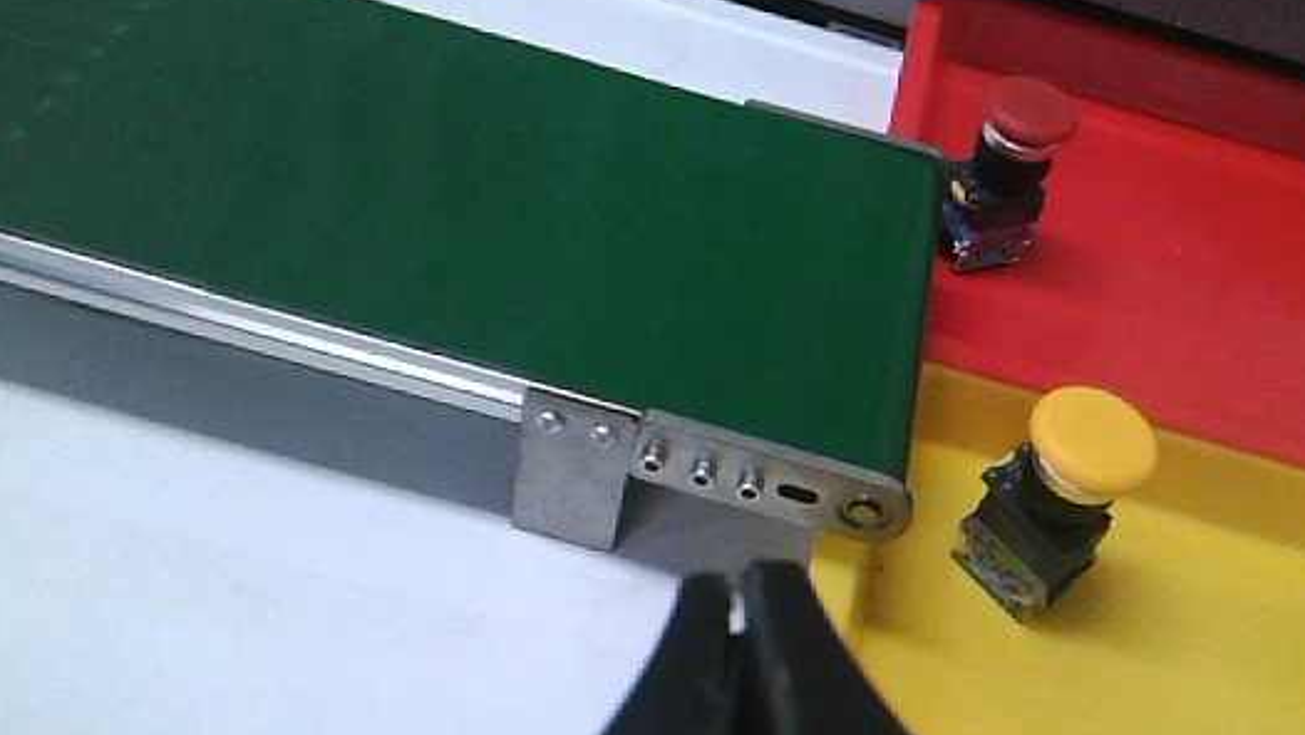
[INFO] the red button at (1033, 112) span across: 1.4 inches.
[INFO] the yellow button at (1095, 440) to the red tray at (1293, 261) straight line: 10.0 inches.
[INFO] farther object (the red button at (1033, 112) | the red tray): The red tray.
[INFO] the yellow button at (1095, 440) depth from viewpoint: 14.0 inches.
